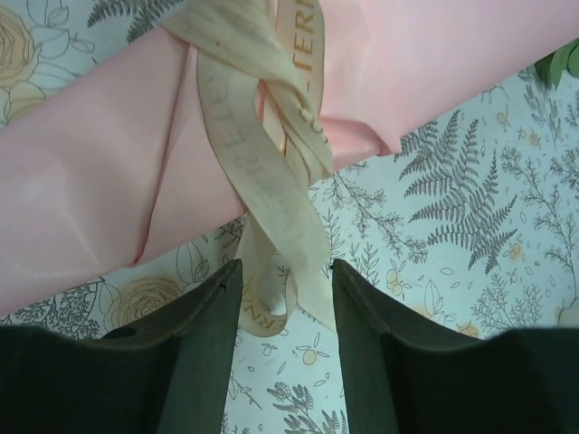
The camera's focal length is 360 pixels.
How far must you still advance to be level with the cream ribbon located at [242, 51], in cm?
5.3 centimeters in the pointing direction.
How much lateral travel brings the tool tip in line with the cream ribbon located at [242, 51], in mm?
Something like 17 millimeters left.
